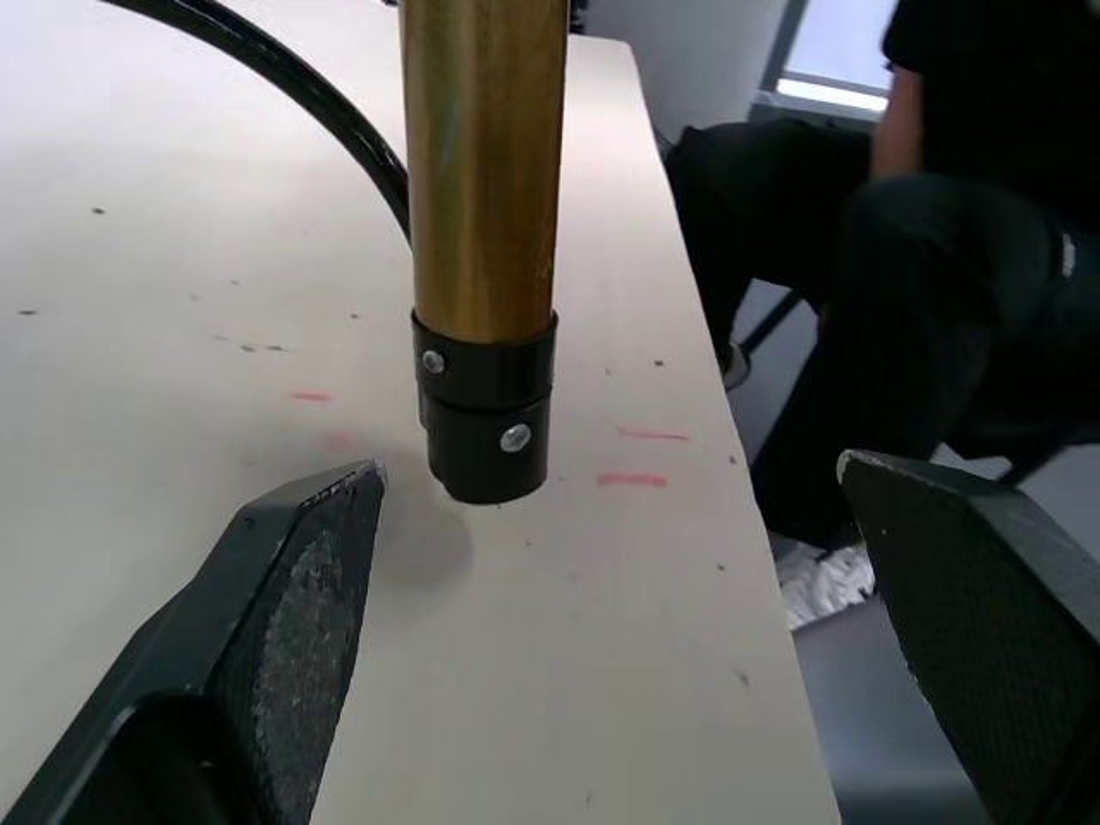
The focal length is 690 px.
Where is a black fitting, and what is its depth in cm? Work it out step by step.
Position in the image: (483, 391)
Opposite edges: (420, 409), (549, 409)
Size in pixels = 549 − 420 = 129 px
Actual size ≈ 2.6 cm
Depth = focal length × actual size / size in pixels = 690 × 2.6 / 129 = 13.9 cm
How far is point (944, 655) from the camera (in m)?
0.08
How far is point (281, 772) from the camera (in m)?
0.07
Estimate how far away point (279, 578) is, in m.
0.07
